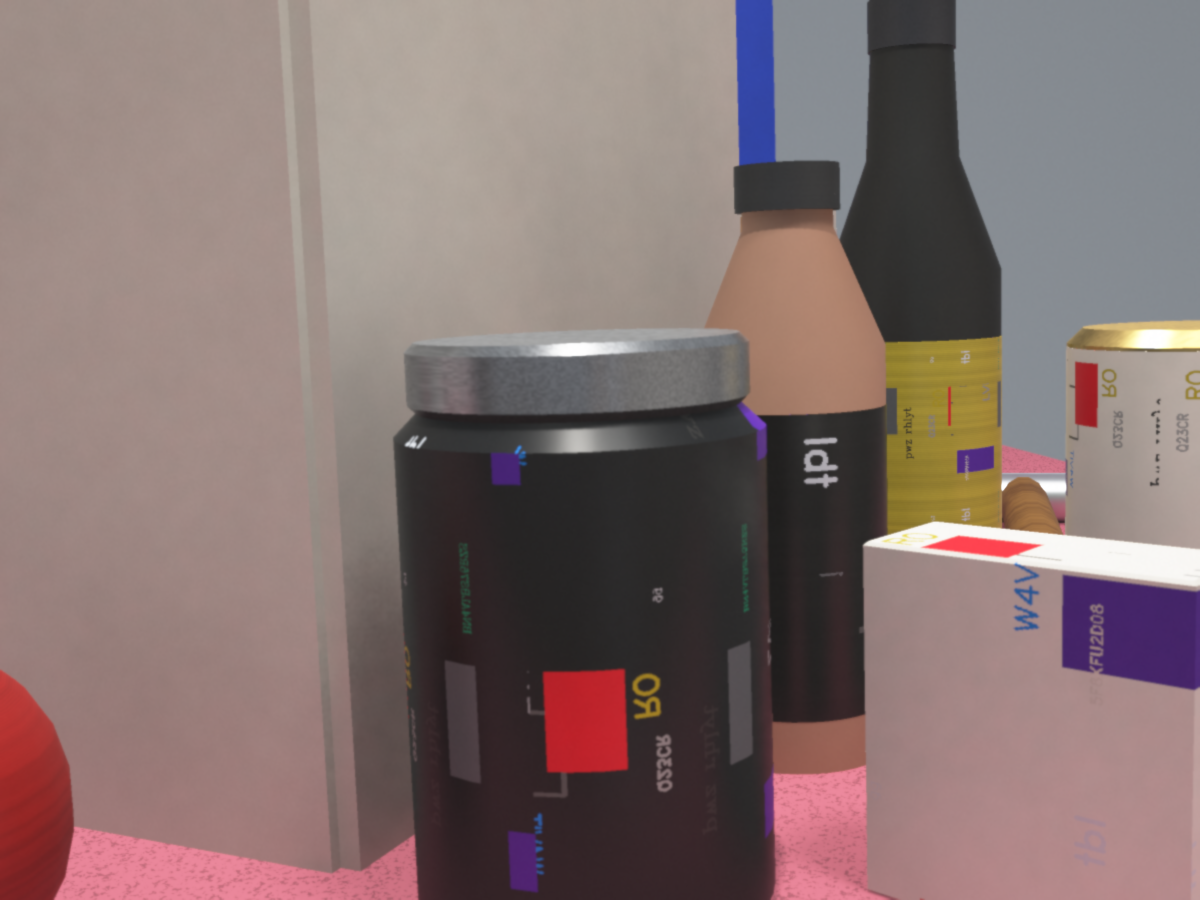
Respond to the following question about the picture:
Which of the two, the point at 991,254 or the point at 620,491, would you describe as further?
the point at 991,254

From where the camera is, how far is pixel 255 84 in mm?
314

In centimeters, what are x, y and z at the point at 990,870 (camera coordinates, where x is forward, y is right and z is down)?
(29.1, 8.2, 8.8)

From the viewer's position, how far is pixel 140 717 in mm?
353

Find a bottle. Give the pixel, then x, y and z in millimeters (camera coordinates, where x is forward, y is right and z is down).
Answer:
[811, 449], at (376, 57, 0)

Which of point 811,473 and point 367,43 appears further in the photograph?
point 811,473

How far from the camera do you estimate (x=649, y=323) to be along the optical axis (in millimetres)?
487

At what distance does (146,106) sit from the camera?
12.90 inches

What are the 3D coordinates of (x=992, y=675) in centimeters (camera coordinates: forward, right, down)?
(28.5, 8.1, 4.6)

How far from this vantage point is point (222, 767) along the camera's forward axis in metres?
0.34

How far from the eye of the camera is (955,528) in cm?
31.4

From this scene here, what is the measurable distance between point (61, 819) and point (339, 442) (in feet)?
0.33

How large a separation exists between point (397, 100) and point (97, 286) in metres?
0.09

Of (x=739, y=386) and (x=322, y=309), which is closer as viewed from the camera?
(x=739, y=386)

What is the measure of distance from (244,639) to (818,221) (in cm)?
19.0

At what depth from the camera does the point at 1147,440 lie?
344mm

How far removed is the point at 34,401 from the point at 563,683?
0.17 meters

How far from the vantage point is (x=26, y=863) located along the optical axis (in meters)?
0.26
